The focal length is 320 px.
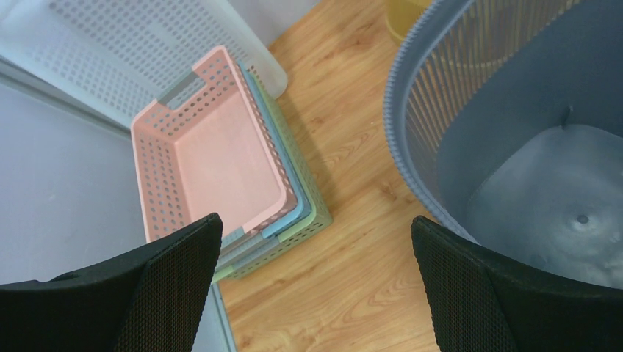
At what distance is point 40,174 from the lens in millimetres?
451

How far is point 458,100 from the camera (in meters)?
0.230

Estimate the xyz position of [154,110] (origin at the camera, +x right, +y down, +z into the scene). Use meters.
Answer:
(-0.265, -0.113, 0.515)

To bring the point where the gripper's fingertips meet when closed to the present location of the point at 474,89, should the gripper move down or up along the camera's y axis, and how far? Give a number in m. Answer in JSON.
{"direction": "up", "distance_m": 0.086}

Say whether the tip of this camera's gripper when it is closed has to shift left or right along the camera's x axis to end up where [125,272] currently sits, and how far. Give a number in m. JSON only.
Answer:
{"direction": "left", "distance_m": 0.046}

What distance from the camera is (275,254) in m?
0.476

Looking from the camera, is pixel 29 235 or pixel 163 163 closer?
pixel 29 235

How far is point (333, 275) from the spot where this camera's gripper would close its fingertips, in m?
0.325

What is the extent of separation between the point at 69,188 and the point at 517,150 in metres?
0.636

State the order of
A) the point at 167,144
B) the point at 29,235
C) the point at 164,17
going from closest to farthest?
the point at 29,235 → the point at 164,17 → the point at 167,144

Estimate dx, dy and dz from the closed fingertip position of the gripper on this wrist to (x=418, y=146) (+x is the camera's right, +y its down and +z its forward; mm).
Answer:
(63, -39, 45)

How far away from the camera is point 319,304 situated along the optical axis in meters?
0.447

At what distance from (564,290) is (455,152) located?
236mm

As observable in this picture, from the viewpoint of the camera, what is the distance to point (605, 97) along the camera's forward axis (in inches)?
13.30

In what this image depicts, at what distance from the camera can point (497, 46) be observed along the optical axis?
216 millimetres

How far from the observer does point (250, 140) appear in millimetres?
503

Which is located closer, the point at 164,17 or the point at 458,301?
the point at 458,301

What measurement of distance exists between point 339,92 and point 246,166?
0.666 feet

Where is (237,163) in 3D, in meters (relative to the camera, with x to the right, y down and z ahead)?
(-0.125, -0.024, 0.500)

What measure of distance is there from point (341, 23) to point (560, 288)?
2.006 feet

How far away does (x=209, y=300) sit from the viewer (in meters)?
0.525

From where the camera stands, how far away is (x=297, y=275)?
1.561ft

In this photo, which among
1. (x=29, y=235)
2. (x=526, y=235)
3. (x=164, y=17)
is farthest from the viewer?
(x=164, y=17)

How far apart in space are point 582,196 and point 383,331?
27.8cm

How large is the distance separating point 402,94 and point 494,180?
11.37 inches

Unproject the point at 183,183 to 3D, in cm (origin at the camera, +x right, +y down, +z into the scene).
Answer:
(-22.8, 0.8, 53.9)

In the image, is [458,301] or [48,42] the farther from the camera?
[48,42]
